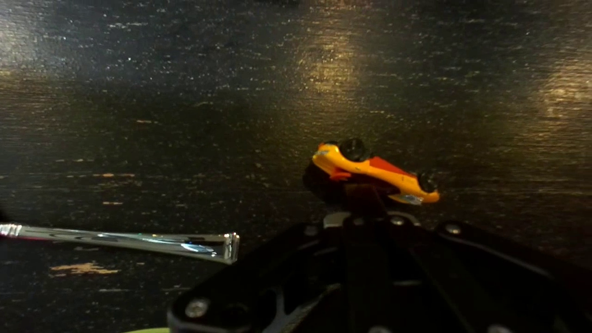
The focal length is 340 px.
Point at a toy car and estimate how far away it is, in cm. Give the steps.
Position in the image: (350, 164)
Edge pixels: (317, 150), (436, 189)
Span in pixels = sqrt((436 - 317)^2 + (189 - 150)^2) = 125 px
True span: about 6.8 cm
Distance = focal length * true span / span in pixels = 340 * 6.8 / 125 = 18.5 cm
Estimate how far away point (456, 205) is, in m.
0.211
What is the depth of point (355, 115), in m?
0.213
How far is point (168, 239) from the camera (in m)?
0.187
